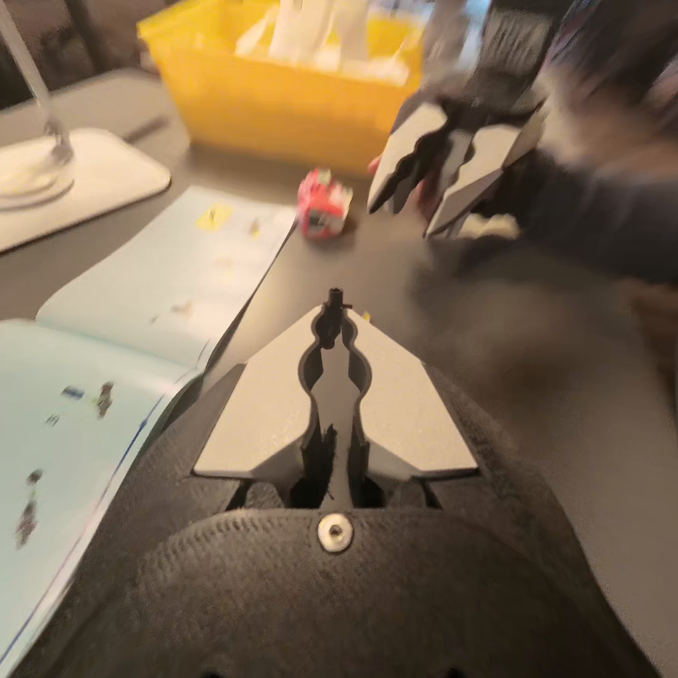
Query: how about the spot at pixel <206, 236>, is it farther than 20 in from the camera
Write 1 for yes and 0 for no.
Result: 0
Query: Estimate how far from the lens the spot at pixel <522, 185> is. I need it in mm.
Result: It's roughly 266 mm from the lens.
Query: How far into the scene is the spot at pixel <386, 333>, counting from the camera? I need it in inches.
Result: That's 8.9 in.
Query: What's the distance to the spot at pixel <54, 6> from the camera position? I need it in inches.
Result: 104.1 in.
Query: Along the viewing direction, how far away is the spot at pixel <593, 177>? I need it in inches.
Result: Estimated at 10.0 in.
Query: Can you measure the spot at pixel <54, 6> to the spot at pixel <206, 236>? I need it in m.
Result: It's about 4.579 m.
